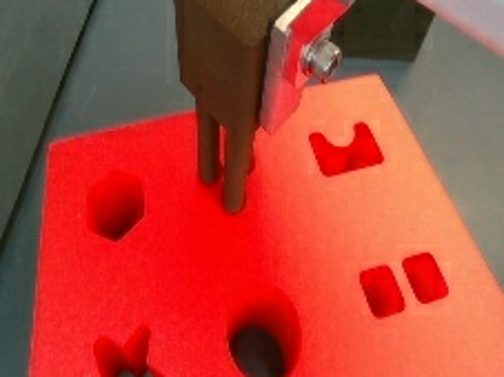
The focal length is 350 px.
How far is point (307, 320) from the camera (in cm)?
16.7
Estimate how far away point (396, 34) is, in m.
0.315
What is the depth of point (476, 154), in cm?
27.7
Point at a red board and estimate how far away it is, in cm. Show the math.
Position in the image: (378, 302)
Endpoints: (41, 249), (476, 249)
Size in the image = 476 - 41 = 435 px
True size: about 23.3 cm
Depth = focal length * true size / size in the image = 350 * 23.3 / 435 = 18.7 cm
